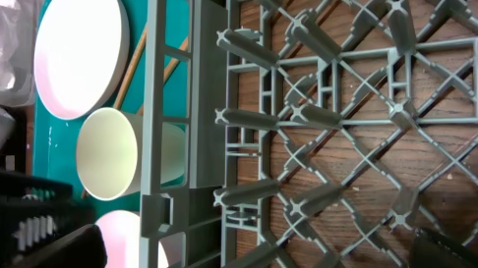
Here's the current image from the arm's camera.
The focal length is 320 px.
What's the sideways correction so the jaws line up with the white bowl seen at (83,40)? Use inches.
9.3 inches left
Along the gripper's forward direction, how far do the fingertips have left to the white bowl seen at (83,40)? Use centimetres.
36.4 centimetres
